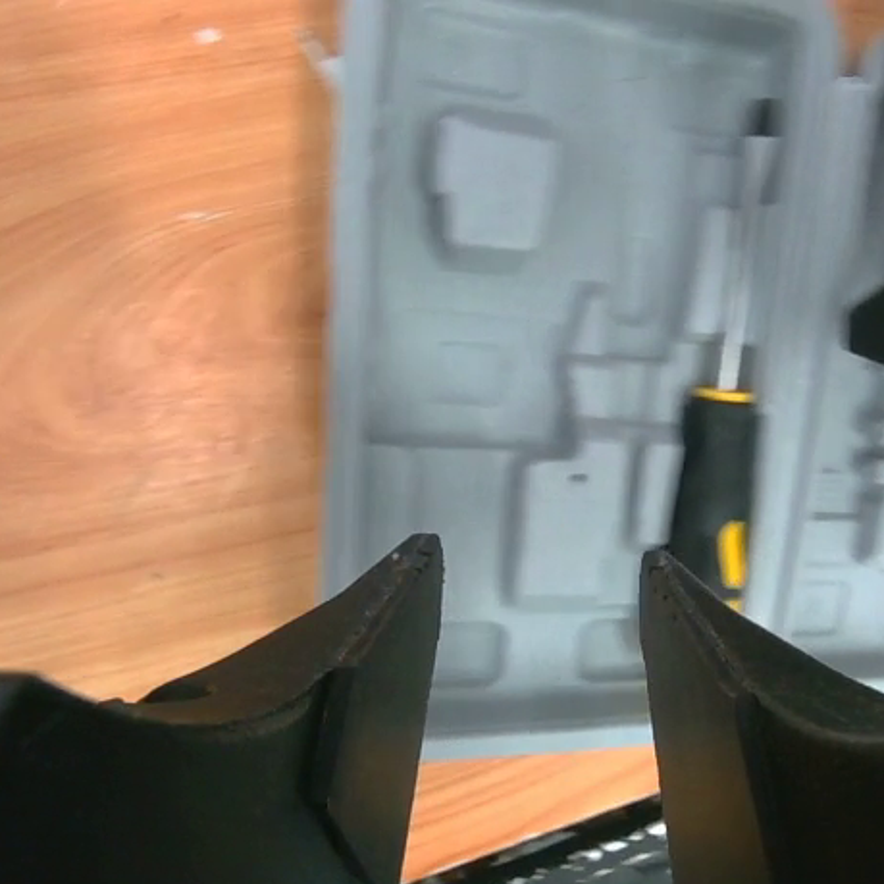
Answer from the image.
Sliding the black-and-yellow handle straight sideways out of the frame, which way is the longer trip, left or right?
Left.
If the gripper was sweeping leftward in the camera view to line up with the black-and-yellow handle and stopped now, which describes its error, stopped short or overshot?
Overshot.
